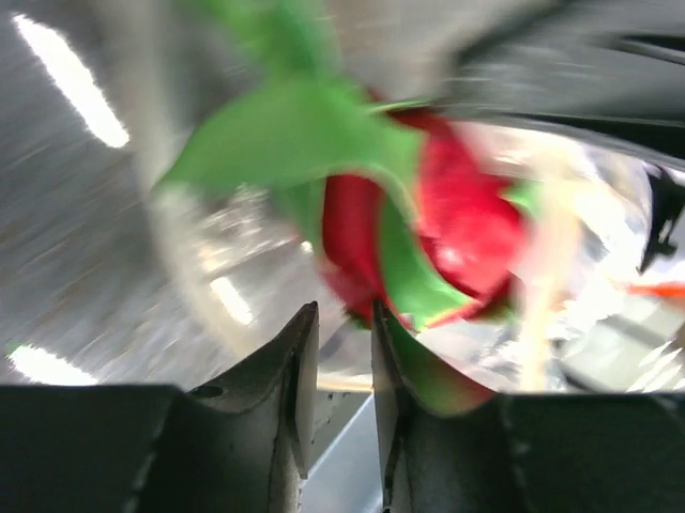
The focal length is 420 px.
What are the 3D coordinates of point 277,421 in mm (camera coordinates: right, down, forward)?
(-12, 29, 73)

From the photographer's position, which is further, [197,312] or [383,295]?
[197,312]

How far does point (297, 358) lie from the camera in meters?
0.096

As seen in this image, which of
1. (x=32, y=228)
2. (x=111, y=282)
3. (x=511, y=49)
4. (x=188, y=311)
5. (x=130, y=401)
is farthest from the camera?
(x=188, y=311)

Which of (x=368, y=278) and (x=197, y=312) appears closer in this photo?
(x=368, y=278)

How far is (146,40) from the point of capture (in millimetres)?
113

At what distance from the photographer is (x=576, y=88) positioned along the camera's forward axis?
0.098 m

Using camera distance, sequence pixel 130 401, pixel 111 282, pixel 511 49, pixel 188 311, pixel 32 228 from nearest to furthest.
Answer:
pixel 130 401
pixel 511 49
pixel 32 228
pixel 111 282
pixel 188 311

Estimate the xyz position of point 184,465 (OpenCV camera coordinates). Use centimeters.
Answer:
(-1.6, 2.1, 4.1)

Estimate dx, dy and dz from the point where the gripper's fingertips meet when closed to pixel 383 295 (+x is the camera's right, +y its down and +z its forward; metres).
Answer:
(0.013, -0.006, -0.008)

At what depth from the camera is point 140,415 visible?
0.109ft

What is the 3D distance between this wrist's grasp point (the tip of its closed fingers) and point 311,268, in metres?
0.081

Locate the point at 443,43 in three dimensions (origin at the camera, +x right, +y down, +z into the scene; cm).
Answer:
(5.2, -11.9, 23.0)

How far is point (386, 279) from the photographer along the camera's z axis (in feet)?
0.456

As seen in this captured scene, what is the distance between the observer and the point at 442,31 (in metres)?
0.224

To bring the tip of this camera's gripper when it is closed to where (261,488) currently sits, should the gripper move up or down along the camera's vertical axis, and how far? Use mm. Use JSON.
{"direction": "down", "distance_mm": 18}

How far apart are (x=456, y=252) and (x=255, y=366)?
2.99 inches

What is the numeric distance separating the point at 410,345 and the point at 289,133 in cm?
6.5

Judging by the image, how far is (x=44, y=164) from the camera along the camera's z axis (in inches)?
4.24

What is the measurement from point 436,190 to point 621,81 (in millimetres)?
52

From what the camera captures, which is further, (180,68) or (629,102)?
(180,68)

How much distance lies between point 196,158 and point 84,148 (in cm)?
2.9

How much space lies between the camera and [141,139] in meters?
0.125

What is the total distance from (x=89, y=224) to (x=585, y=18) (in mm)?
137

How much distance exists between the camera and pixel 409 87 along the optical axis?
222mm

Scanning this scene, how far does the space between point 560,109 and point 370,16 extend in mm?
108

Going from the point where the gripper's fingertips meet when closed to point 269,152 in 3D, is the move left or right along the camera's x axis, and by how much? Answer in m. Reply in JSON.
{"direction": "left", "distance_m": 0.020}
